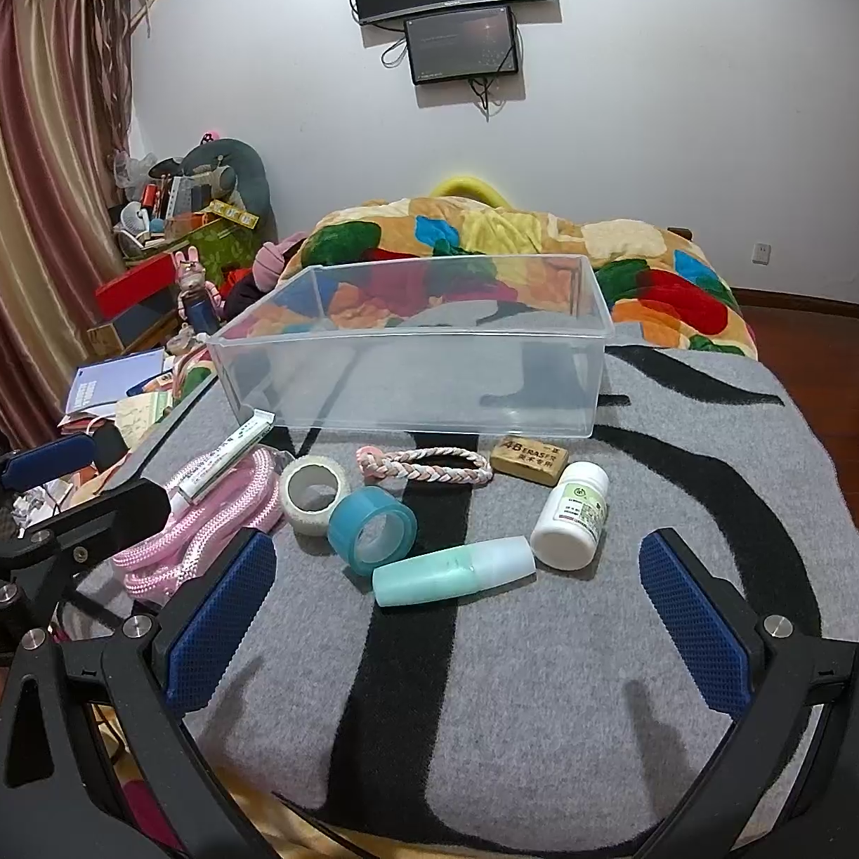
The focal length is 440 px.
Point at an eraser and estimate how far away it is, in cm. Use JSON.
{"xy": [520, 457], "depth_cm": 23.4}
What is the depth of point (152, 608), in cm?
17.1
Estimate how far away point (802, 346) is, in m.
1.34
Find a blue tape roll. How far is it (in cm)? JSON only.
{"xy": [371, 530], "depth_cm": 19.2}
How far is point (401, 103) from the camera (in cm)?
137.8
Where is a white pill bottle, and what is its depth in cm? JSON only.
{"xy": [570, 524], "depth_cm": 17.1}
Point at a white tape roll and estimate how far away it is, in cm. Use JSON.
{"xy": [305, 483], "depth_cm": 21.3}
